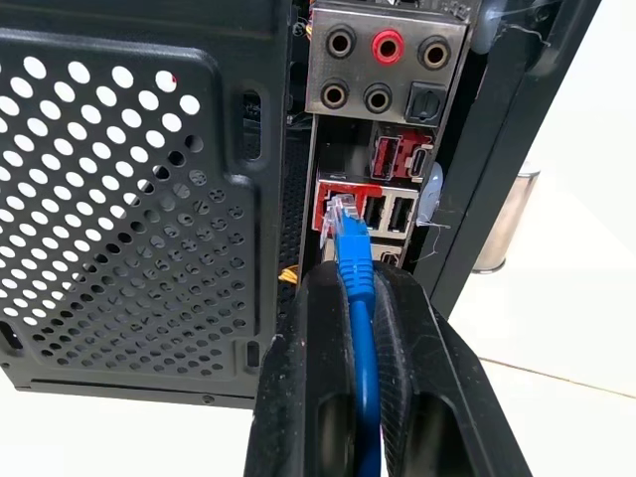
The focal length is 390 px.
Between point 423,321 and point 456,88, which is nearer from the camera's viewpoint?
point 423,321

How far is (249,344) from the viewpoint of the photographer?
0.17 m

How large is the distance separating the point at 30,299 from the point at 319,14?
0.492 feet

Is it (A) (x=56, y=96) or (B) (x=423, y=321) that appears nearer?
(B) (x=423, y=321)

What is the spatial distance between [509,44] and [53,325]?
0.624 ft

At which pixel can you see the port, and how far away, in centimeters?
(333,202), 12.6 centimeters

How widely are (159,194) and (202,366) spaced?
0.09 metres

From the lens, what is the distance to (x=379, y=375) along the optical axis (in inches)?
2.79

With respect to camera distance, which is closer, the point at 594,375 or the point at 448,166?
the point at 448,166

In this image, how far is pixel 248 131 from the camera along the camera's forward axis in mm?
116

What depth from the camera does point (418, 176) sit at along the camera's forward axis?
0.12m

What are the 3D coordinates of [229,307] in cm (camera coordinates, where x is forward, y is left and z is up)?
(15.4, 3.3, -2.7)

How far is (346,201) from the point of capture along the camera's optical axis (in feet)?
0.41

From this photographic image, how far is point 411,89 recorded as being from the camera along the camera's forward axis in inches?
3.95

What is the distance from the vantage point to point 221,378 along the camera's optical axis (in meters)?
0.18

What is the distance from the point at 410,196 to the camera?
0.12 m

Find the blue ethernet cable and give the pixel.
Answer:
(361, 328)

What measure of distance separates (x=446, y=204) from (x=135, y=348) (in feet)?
0.46

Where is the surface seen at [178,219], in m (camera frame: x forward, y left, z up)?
(0.130, 0.045, 0.007)
